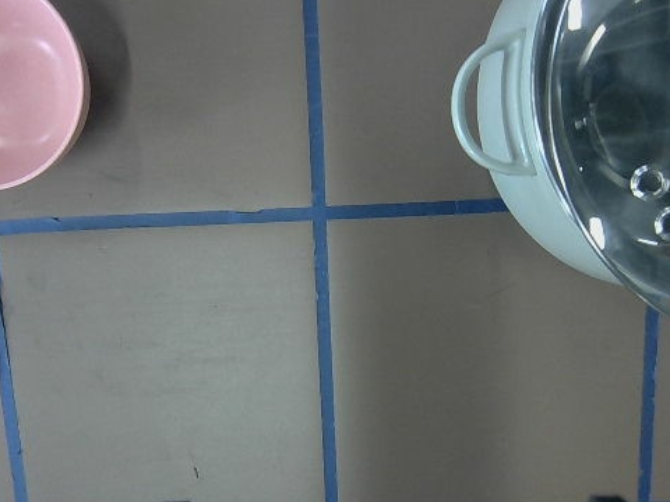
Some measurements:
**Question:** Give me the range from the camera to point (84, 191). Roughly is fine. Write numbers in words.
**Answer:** forty-six centimetres

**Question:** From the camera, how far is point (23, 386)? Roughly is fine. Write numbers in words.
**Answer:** forty-eight centimetres

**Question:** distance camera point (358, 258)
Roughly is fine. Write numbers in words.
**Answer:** forty-six centimetres

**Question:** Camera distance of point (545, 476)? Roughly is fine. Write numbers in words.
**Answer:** forty-eight centimetres

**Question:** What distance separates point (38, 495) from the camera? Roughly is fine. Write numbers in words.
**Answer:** forty-nine centimetres

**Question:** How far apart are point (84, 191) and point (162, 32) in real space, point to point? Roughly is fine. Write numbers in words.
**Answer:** twelve centimetres

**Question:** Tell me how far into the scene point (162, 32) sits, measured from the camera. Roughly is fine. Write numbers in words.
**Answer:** forty-five centimetres

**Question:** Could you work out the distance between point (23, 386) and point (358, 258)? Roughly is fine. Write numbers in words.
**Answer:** twenty-seven centimetres

